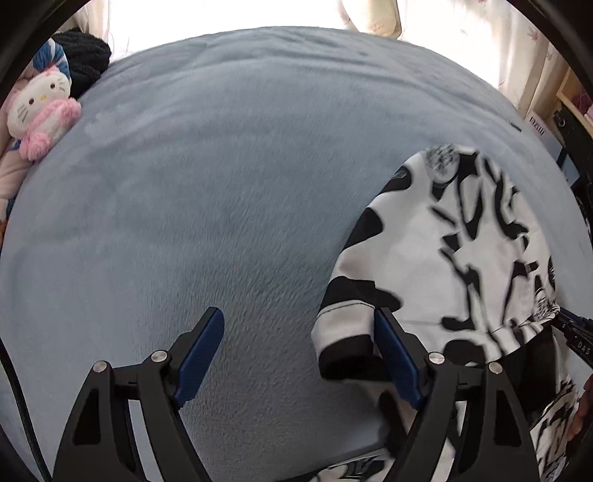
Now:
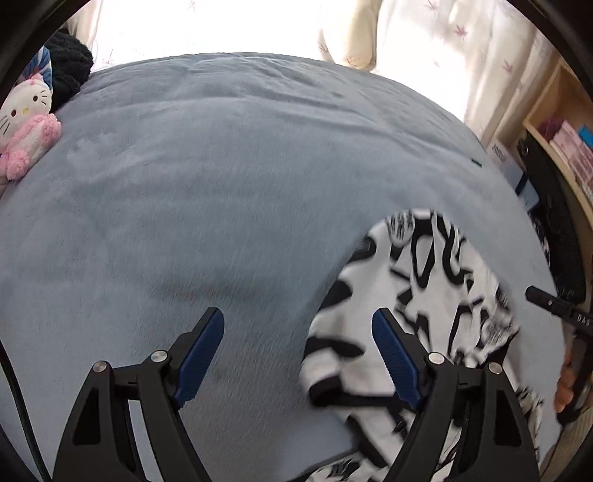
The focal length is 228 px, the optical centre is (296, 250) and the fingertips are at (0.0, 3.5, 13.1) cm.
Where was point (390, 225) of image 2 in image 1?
[428, 157]
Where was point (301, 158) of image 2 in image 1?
[323, 100]
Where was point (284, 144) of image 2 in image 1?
[304, 89]
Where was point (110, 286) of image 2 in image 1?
[113, 237]
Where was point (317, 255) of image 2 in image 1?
[342, 191]
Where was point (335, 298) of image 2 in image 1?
[362, 235]
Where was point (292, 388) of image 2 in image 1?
[305, 353]
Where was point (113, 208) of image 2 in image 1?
[125, 163]
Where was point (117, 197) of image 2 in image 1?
[129, 153]
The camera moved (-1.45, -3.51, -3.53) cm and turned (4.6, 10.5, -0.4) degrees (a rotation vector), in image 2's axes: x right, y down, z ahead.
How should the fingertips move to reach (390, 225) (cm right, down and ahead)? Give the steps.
Same point in image 1: (428, 157)
Lens distortion: too large to triangulate
Depth ≈ 21.5 cm
Right of the camera ≈ 9.4 cm
Down from the camera ≈ -2.6 cm
From the fingertips = (right, down, depth) − fingertips = (9.4, -2.6, 21.5) − (0.0, 3.5, 13.1) = (9.4, -6.1, 8.4) cm
Would the fingertips close on that exact spot? no
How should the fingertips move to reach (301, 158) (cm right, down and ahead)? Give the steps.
Same point in image 1: (323, 100)
Lens distortion: too large to triangulate
Depth ≈ 26.4 cm
Right of the camera ≈ 0.6 cm
Down from the camera ≈ -11.4 cm
From the fingertips = (right, down, depth) − fingertips = (0.6, -11.4, 26.4) − (0.0, 3.5, 13.1) = (0.6, -14.9, 13.3) cm
Would the fingertips close on that exact spot? no
